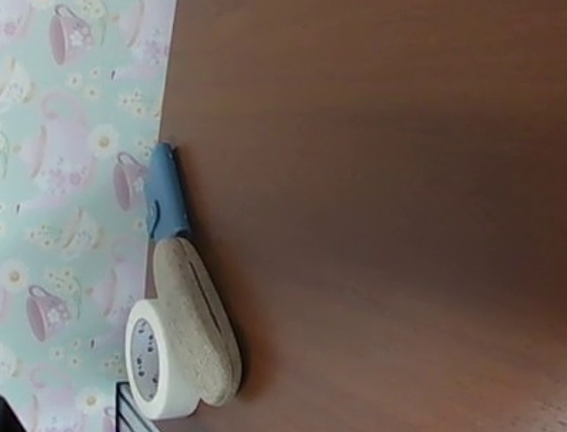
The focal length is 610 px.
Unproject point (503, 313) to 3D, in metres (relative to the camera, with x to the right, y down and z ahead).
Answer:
(0.104, 0.048, 0.272)

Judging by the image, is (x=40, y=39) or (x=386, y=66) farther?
(x=40, y=39)

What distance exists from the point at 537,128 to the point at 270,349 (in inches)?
10.33

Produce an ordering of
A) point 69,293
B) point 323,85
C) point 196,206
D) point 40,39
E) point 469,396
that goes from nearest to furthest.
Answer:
point 469,396 < point 323,85 < point 196,206 < point 40,39 < point 69,293

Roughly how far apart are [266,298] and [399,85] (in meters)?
0.194

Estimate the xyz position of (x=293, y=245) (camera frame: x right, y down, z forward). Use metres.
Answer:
(0.007, 0.021, 0.422)

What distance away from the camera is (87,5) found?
2.081 ft

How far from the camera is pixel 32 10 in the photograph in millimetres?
601

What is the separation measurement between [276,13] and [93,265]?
39.2cm

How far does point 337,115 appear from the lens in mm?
386

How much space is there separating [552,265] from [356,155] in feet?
0.497

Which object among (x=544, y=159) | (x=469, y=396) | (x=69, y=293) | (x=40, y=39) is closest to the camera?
(x=544, y=159)

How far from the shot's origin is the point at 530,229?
26.0 centimetres

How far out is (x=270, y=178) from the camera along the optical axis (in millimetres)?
451

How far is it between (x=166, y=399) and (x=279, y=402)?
0.134 meters

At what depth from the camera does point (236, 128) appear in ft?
1.631

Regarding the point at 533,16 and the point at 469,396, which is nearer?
the point at 533,16

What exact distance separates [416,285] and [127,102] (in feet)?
1.551

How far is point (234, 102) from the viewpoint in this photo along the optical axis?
50.3 cm

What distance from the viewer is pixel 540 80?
256mm

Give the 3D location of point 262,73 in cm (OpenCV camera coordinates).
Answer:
(-1.8, -11.1, 46.6)

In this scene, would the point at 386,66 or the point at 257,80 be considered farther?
the point at 257,80

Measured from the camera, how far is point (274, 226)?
0.443m
